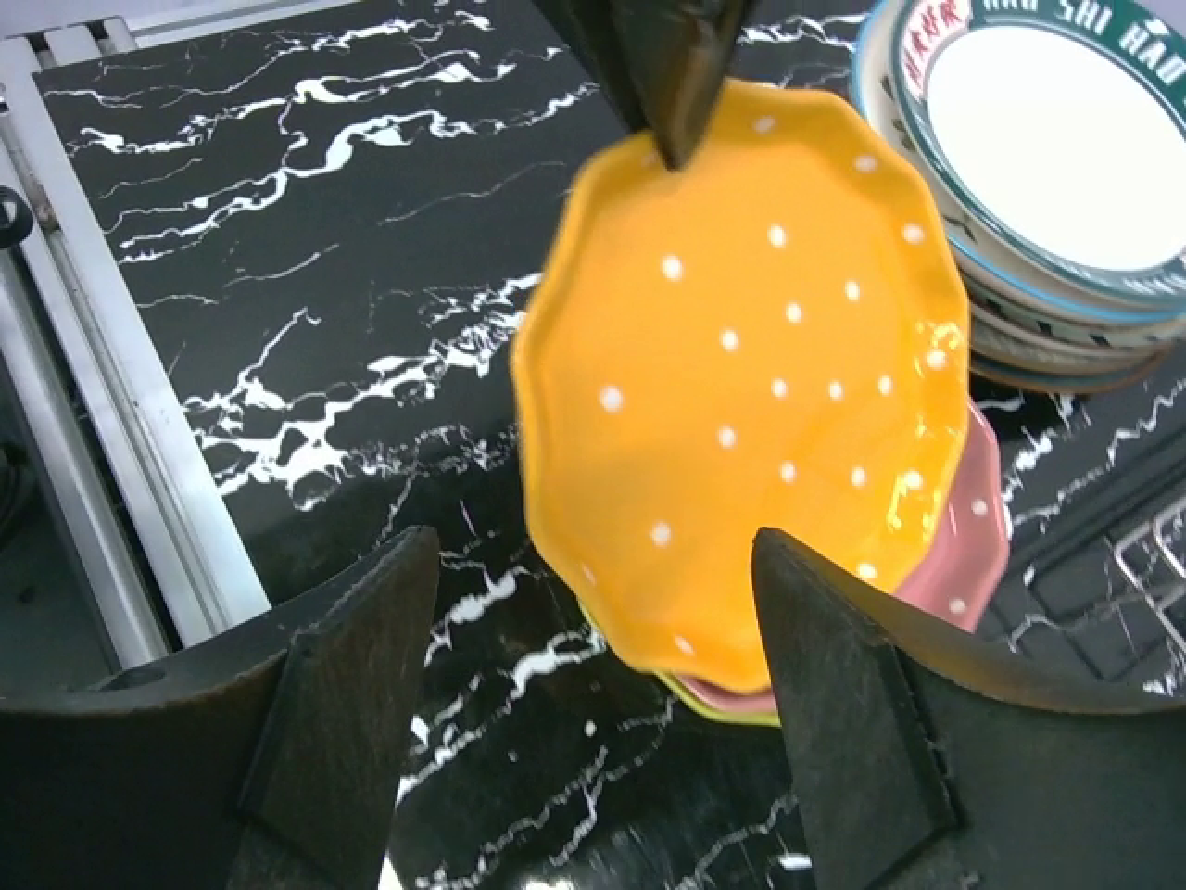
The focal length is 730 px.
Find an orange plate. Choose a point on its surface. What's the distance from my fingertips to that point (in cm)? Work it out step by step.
Where the fingertips would meet: pixel (591, 547), depth ≈ 14.9 cm
Orange plate: pixel (738, 360), depth ≈ 23.5 cm
Forward = object depth − fingertip depth = 23.5 − 14.9 = 8.6 cm
Right of the fingertips ≈ 4.6 cm
Down from the fingertips ≈ -4.9 cm
Straight-line distance = √(forward² + right² + down²) = √(8.6² + 4.6² + (-4.9)²) = 10.9 cm
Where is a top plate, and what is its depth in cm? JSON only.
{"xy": [1044, 106], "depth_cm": 35.6}
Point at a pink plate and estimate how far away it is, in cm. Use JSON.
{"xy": [953, 583], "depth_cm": 29.2}
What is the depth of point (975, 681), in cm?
7.1
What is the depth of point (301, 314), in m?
0.33
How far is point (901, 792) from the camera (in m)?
0.08
